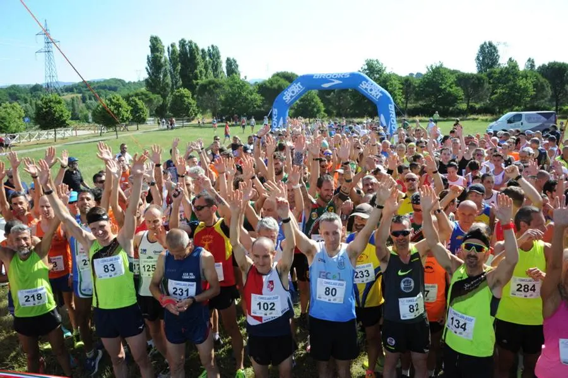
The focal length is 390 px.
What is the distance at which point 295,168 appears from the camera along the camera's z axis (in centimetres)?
488

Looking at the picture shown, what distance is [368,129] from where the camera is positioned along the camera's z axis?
2008 cm

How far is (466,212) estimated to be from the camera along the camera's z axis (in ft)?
14.3

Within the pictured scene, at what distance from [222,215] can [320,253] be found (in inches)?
62.4

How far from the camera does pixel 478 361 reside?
3.11 meters

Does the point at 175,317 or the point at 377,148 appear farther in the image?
the point at 377,148

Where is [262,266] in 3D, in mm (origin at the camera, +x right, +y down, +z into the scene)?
(-190, 694, 3547)

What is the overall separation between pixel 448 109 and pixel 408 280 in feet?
199

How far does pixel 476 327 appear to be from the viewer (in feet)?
10.2

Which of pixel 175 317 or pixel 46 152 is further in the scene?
pixel 46 152

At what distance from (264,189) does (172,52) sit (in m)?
76.2

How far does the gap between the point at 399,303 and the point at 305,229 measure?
2099 mm

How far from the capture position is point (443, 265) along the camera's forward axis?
11.8 ft

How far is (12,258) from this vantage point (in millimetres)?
4090

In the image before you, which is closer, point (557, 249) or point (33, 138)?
point (557, 249)

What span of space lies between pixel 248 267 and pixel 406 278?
1.44 metres

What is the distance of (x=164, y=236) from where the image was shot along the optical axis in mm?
4273

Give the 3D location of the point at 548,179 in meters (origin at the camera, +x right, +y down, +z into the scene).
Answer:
(4.02, -0.15, 6.02)

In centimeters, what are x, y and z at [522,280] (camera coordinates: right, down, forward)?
(217, 84, 360)

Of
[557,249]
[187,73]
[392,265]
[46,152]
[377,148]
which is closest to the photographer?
[557,249]

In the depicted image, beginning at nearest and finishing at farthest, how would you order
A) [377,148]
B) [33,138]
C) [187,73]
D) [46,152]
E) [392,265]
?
[392,265]
[46,152]
[377,148]
[33,138]
[187,73]

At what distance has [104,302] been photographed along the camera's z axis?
3906 millimetres

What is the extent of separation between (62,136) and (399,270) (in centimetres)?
5138
